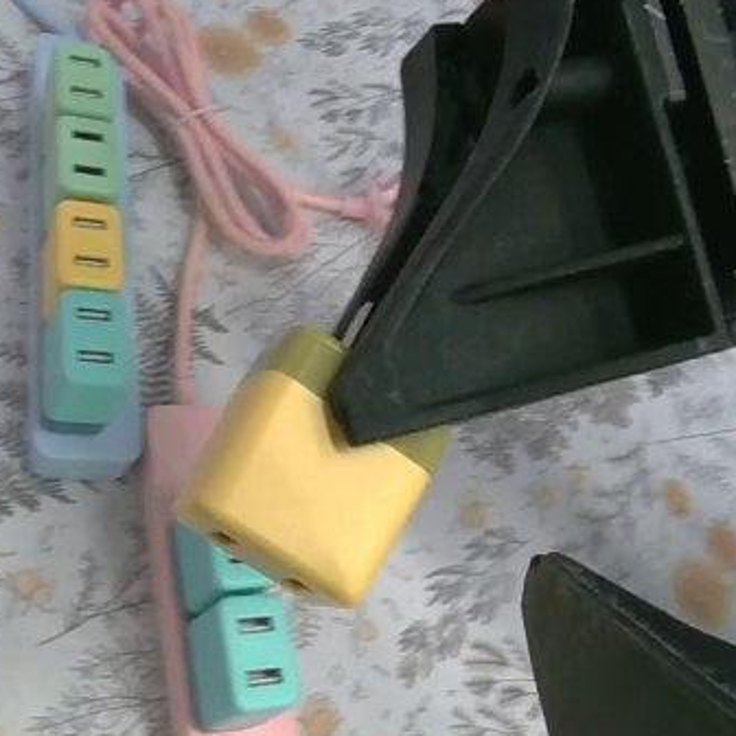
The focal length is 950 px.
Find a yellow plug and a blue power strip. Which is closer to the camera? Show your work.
Yellow plug: pixel (309, 487), depth ≈ 18.3 cm
Blue power strip: pixel (86, 450), depth ≈ 37.9 cm
Compare the depths: 18.3 < 37.9
Closer: yellow plug
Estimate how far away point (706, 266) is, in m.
0.190
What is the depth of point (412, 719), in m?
0.413
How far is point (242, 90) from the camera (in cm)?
53.8
